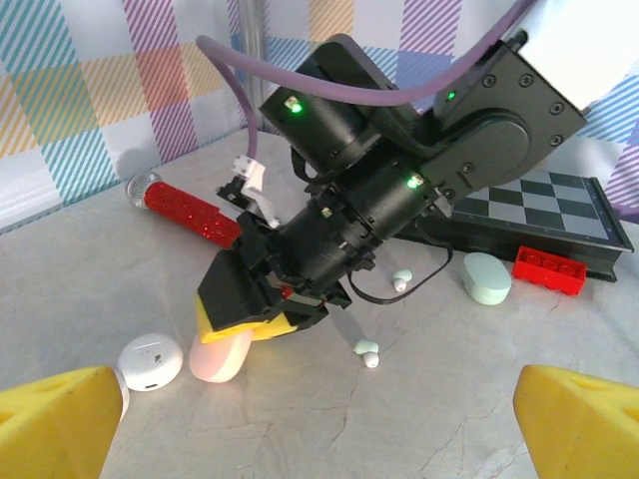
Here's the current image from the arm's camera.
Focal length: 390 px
(1) I'm trying to tell which is farther from the camera, the spot at pixel x=361, y=375 or the spot at pixel x=503, y=91. Answer in a sentence.
Solution: That's the spot at pixel x=361, y=375.
(2) In terms of depth, which comes first from the camera: the spot at pixel x=473, y=391 or the spot at pixel x=437, y=264? Tell me briefly.
Solution: Should be the spot at pixel x=473, y=391.
(3) depth from camera for the spot at pixel x=296, y=82
(Unit: inches) A rough figure will do. Tell me briefly.
Solution: Maybe 7 in.
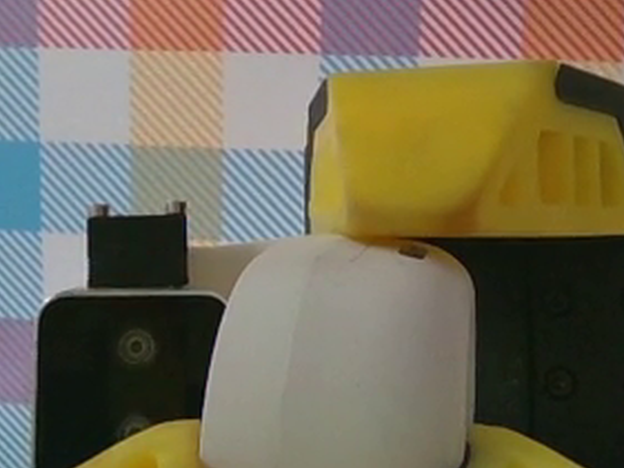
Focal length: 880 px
(4) I'm trying to tell which is farther from the camera, the spot at pixel x=154, y=156 or the spot at pixel x=76, y=336. Answer in a sentence.
Solution: That's the spot at pixel x=154, y=156.
(5) In terms of depth, which comes first from the camera: the spot at pixel x=98, y=3 or the spot at pixel x=116, y=393? Tell me briefly.
Solution: Should be the spot at pixel x=116, y=393.
(6) depth from camera for the spot at pixel x=156, y=340
(Unit: inches) A rough figure will do. Tell me briefly.
Solution: Maybe 7 in.
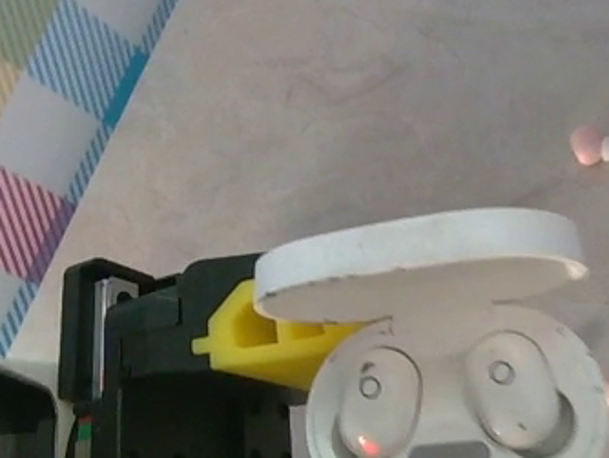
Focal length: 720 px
(7) I'm trying to tell which is farther from the camera, the spot at pixel x=113, y=239 or the spot at pixel x=243, y=218. Answer in a sentence.
Solution: That's the spot at pixel x=113, y=239.
(8) In terms of depth, which comes first from the camera: the spot at pixel x=75, y=48 or the spot at pixel x=175, y=336? Tell me briefly.
Solution: Should be the spot at pixel x=175, y=336.
(9) depth from camera for the spot at pixel x=462, y=318
(Unit: inches) A rough figure will do. Tell me briefly.
Solution: Maybe 5 in.
